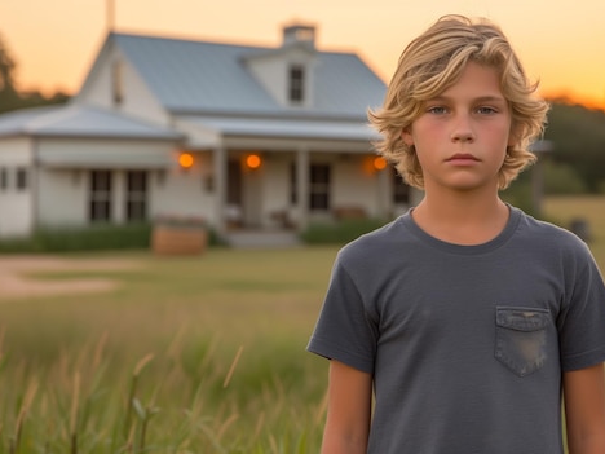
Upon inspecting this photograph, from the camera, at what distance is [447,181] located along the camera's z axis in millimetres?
2155

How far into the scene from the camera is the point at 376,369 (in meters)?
2.25

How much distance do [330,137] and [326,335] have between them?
2653 cm

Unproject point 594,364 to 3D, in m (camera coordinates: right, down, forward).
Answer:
(0.57, 0.27, 2.22)

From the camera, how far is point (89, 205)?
91.6 feet

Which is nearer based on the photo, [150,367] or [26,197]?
[150,367]

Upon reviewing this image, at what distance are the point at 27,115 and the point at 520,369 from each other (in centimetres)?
3458

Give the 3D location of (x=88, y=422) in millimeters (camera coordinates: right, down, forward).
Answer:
(-828, 756, 4398)

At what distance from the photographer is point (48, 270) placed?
65.3 feet

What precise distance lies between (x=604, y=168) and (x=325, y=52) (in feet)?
121

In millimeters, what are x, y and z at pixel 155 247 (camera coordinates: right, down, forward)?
(-3133, 442, 24248)

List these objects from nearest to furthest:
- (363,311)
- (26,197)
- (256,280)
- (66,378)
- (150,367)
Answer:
(363,311)
(66,378)
(150,367)
(256,280)
(26,197)

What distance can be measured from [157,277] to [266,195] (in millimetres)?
12344

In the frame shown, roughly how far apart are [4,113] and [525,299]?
50.6 metres

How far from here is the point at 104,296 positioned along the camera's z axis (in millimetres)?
14732

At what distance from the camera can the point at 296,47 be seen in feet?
105

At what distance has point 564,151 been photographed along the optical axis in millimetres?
68477

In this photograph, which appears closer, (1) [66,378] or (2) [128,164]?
(1) [66,378]

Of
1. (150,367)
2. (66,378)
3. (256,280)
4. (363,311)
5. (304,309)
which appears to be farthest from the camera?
(256,280)

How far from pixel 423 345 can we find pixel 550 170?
67096 millimetres

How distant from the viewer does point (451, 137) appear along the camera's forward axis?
2.14 metres

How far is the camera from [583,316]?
87.4 inches

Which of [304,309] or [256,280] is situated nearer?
[304,309]
